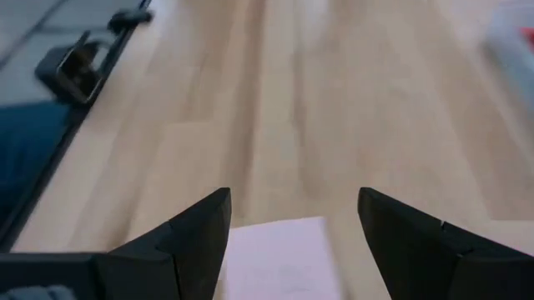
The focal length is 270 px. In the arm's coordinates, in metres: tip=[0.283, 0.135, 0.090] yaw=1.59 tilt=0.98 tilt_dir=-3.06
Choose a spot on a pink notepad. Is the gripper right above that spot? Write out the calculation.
Pink notepad: pixel (280, 269)
Where the gripper would land: (296, 256)
Gap right in the image ≈ -0.011 m
Gap up in the image ≈ -0.008 m
Image right, in the arm's axes = (cos(yaw), sin(yaw)) = (cos(1.59), sin(1.59)) = (-0.019, 1.000)
Image up, in the arm's axes = (-sin(yaw), cos(yaw)) = (-1.000, -0.019)
Move = gap right × image right + gap up × image up = -0.011 × (-0.019, 1.000) + (-0.008) × (-1.000, -0.019) = (0.008, -0.011) m
Goal = tip + move = (0.283, 0.135) + (0.008, -0.011) = (0.291, 0.124) m
Distance to move = √(0.008² + (-0.011)²) = 0.014 m
Lined up (within 0.02 m)? 0.014 < 0.02, so yes
